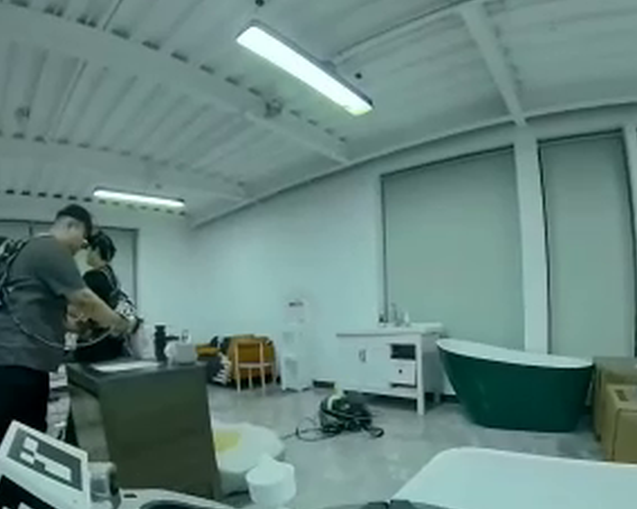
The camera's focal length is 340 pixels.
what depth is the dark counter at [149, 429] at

About 132 cm

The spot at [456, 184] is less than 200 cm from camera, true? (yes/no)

No

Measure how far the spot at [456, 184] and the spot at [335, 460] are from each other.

About 303 cm

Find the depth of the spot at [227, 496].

About 163 cm

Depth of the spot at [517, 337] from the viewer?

About 289 cm

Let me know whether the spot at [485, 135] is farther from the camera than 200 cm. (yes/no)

Yes

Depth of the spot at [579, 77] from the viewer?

About 242 cm

